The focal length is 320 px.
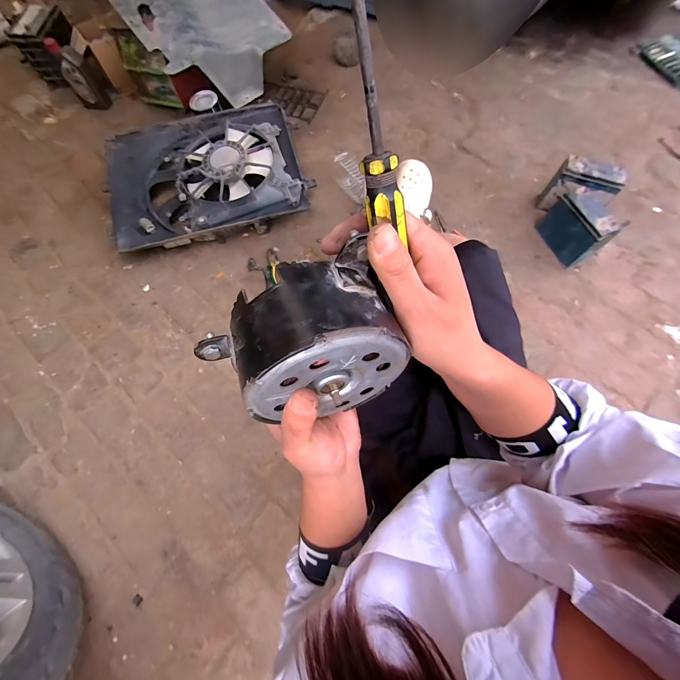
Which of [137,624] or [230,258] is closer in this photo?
[137,624]

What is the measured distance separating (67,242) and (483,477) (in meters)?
1.439

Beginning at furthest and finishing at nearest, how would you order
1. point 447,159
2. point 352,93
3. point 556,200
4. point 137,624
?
point 352,93
point 447,159
point 556,200
point 137,624

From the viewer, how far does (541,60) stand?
4.557 ft

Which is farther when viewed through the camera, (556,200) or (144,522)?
(556,200)

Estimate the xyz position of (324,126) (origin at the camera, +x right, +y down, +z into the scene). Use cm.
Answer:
(-6.1, -84.3, 127.1)

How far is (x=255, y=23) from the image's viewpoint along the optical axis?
1.198 meters

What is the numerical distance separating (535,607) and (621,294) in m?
1.184

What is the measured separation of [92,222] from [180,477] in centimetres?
94.7

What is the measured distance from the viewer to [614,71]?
4.289 feet

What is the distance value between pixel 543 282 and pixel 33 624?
151.4 centimetres

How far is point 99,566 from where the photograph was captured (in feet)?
2.680

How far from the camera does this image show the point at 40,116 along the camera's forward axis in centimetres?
134.8

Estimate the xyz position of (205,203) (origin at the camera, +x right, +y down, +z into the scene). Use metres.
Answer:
(-0.438, -0.445, 1.050)

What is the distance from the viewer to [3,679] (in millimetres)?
518

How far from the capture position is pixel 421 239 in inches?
7.78

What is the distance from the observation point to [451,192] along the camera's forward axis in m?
1.144

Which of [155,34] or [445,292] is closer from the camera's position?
[445,292]

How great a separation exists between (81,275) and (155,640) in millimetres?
1079

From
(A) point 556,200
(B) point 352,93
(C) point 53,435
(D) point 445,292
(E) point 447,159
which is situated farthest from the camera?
(B) point 352,93

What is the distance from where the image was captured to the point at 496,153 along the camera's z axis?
1194 millimetres

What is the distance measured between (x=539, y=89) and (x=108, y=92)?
1818 mm

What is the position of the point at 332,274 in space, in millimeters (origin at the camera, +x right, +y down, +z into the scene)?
(-5, -38, 188)
